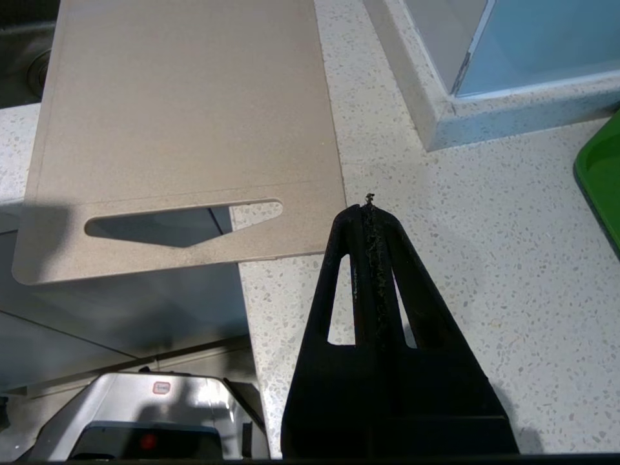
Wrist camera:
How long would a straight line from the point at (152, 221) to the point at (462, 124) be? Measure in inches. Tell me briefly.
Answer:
About 9.9 inches, straight-line.
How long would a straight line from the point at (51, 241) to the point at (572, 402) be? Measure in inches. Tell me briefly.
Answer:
About 15.0 inches, straight-line.
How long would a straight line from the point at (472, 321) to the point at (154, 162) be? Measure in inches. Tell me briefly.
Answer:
About 10.7 inches, straight-line.
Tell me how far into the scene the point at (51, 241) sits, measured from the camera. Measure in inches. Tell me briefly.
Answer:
12.3 inches or so.
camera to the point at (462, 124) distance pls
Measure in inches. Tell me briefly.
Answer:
12.8 inches from the camera.
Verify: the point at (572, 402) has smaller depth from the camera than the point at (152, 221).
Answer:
yes
